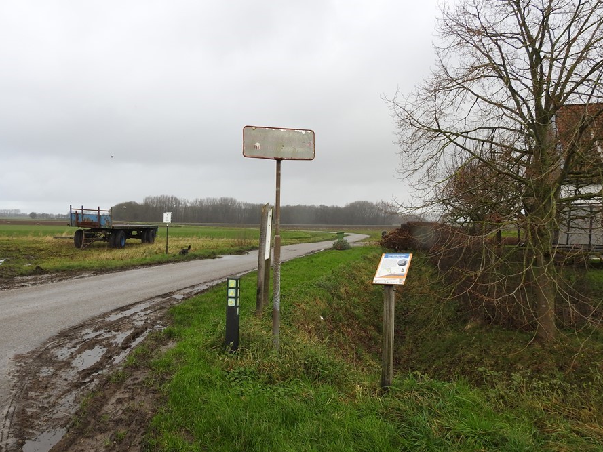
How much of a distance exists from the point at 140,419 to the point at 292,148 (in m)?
3.23

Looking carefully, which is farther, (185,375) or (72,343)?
(72,343)

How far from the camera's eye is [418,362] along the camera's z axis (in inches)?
313

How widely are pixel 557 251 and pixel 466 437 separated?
5558mm

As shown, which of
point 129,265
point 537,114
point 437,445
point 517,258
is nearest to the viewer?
point 437,445

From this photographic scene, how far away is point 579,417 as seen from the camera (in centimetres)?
403

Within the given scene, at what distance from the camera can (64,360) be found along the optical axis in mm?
4704

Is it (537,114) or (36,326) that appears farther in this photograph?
(537,114)

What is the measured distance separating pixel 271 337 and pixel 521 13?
7601mm

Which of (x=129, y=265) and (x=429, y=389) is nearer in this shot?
(x=429, y=389)

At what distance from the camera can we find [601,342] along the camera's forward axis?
7486 mm

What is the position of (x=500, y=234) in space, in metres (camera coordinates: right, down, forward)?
(4.30, 0.18, 8.23)

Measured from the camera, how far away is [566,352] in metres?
7.02

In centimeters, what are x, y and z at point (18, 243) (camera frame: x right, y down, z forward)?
(-1632, 102, 2113)

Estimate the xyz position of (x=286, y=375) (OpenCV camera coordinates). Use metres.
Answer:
(-0.16, 1.61, 4.00)

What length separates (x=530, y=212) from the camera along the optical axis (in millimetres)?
7357

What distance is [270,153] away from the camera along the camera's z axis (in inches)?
177

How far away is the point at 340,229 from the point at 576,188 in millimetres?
67524

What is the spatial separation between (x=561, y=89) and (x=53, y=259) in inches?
694

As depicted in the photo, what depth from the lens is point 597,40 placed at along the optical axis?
6423 millimetres

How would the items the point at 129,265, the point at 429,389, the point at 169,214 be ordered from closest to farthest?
1. the point at 429,389
2. the point at 129,265
3. the point at 169,214

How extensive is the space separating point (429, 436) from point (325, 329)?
178 inches

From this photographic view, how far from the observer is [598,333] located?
7.89 m
